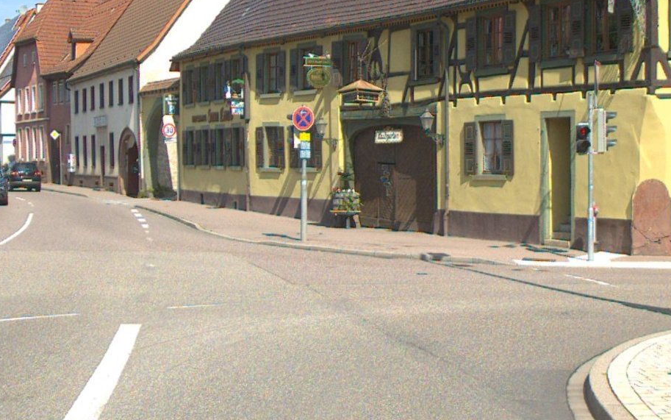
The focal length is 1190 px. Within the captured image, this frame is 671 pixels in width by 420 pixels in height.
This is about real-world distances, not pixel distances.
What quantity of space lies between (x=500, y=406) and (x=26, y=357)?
4.76 metres

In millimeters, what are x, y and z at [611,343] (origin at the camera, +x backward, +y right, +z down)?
(-12258, 2812, 1301)

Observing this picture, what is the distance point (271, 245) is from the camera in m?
31.3

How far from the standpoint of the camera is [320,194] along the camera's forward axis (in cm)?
3953

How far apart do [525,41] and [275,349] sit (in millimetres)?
20751

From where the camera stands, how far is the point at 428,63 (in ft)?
115

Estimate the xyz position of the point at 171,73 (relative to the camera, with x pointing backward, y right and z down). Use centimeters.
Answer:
(-5742, -796, -632)

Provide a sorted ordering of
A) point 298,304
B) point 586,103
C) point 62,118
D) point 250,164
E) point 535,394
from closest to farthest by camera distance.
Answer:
1. point 535,394
2. point 298,304
3. point 586,103
4. point 250,164
5. point 62,118

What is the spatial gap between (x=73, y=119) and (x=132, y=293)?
178 ft

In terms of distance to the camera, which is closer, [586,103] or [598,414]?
[598,414]

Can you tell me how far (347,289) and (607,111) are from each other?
12021 millimetres

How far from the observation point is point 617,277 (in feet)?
75.0

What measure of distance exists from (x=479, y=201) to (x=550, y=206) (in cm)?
253

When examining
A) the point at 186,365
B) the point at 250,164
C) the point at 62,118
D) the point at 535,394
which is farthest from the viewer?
the point at 62,118

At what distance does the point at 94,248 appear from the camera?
94.8ft

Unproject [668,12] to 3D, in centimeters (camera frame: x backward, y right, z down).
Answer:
(-3229, 895, -504)

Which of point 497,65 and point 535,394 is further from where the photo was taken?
point 497,65

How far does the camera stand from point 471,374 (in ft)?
35.3

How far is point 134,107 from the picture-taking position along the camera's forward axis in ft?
189

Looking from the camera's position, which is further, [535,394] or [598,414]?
[535,394]

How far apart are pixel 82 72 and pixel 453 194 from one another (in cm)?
4127

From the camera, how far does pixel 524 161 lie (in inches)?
1243

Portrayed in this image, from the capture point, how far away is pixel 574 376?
10.5m
